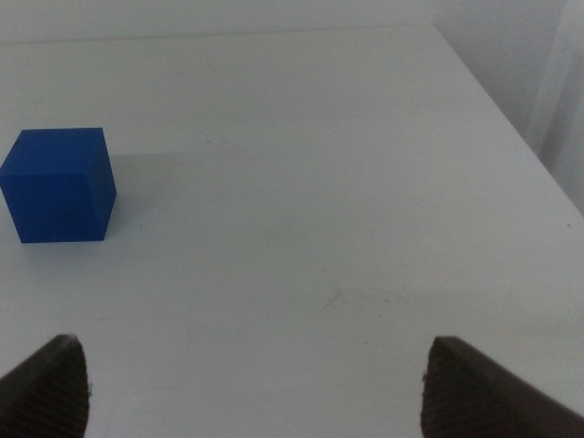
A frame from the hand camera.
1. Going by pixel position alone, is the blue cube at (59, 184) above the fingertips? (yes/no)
yes
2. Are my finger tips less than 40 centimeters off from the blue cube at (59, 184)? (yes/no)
yes
